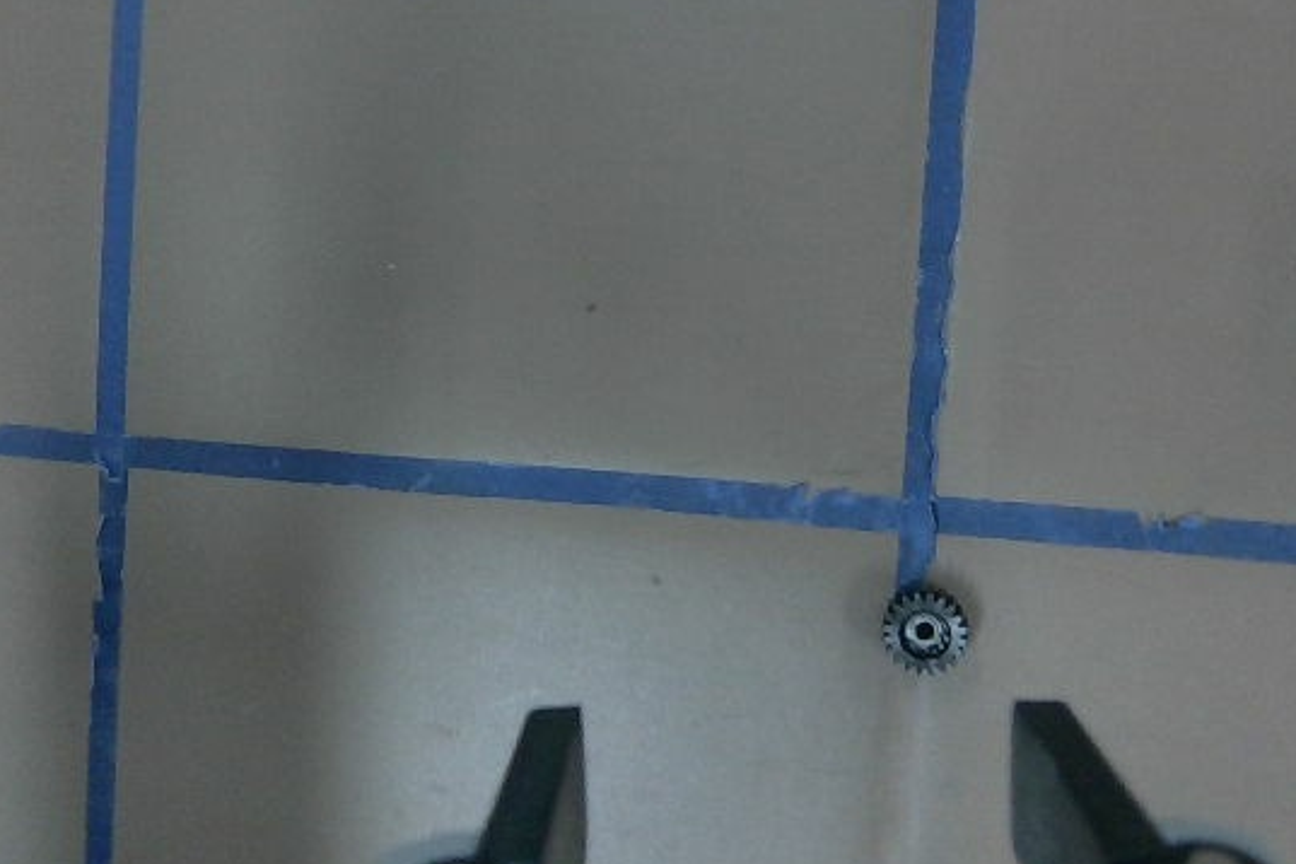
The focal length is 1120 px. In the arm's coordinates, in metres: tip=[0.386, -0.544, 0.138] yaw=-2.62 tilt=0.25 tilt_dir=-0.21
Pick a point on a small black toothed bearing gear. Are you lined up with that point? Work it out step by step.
Small black toothed bearing gear: pixel (925, 621)
Going straight down, the gripper lands at: (859, 599)
Gap right in the picture ≈ 0.017 m
Gap up in the picture ≈ -0.004 m
Picture right, in the arm's axes = (cos(yaw), sin(yaw)) = (cos(-2.62), sin(-2.62)) = (-0.867, -0.498)
Picture up, in the arm's axes = (-sin(yaw), cos(yaw)) = (0.498, -0.867)
Move = gap right × picture right + gap up × picture up = 0.017 × (-0.867, -0.498) + (-0.004) × (0.498, -0.867) = (-0.017, -0.005) m
New position = tip + move = (0.386, -0.544) + (-0.017, -0.005) = (0.369, -0.549) m
Length of the move = √((-0.017)² + (-0.005)²) = 0.018 m
Lined up (within 0.02 m)? 0.018 < 0.02, so yes
